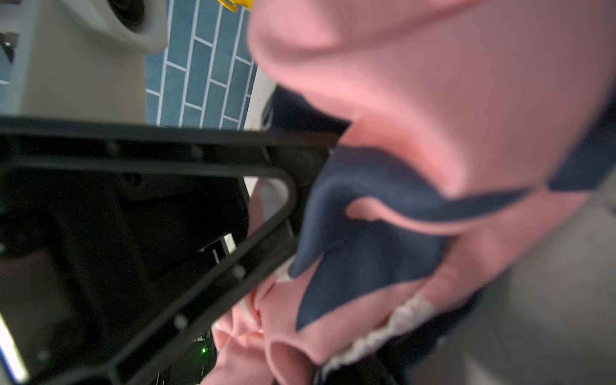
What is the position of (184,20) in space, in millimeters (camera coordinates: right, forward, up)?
(-253, 440, 334)

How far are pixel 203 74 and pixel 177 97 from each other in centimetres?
7.7

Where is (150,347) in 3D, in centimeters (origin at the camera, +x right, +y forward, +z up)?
(-4.7, 6.5, -4.2)

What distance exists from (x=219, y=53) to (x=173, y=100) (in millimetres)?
144

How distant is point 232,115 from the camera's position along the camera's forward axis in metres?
0.55

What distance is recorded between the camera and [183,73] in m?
0.47

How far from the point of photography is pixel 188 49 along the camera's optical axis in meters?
0.46

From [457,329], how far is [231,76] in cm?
58.3

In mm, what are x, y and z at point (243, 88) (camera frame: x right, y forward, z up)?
(-159, 530, 248)

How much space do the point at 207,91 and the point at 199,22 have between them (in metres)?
0.12

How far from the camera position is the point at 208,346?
0.18 metres

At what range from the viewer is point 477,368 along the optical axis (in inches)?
2.55

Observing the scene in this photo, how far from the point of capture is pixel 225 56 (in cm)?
48.9

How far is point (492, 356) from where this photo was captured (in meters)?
0.06

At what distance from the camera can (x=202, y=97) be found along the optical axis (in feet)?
1.66

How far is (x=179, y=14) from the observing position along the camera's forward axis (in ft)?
1.42
